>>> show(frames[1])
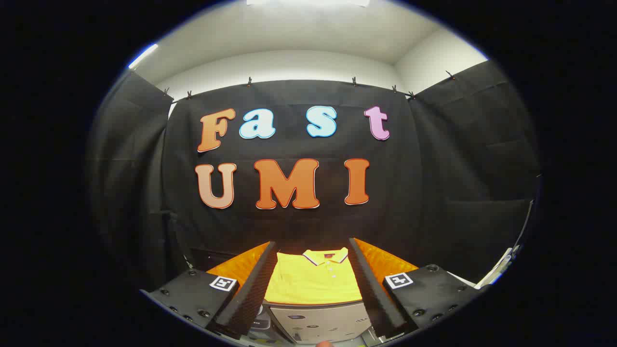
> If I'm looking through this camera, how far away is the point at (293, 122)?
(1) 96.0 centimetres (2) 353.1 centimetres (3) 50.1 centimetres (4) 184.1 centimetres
1
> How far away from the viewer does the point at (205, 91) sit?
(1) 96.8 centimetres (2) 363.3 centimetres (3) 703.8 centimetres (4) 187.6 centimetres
1
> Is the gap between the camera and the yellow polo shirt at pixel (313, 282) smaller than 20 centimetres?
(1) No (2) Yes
1
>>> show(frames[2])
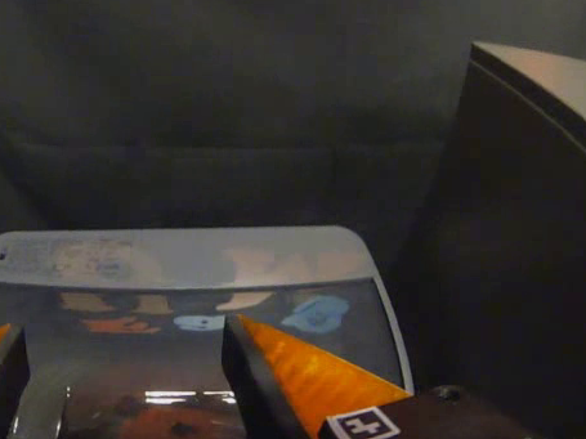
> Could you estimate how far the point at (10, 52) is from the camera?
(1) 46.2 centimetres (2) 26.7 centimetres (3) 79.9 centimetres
1
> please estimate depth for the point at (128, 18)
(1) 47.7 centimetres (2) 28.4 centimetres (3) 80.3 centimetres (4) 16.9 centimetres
1
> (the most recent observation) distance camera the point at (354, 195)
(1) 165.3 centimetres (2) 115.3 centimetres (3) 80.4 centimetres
3
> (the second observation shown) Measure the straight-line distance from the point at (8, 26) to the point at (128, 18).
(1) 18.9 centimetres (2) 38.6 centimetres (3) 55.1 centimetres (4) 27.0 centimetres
1
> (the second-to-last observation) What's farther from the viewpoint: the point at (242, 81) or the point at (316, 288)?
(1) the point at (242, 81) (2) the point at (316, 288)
1
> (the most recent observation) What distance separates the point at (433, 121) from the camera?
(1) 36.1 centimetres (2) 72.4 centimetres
2
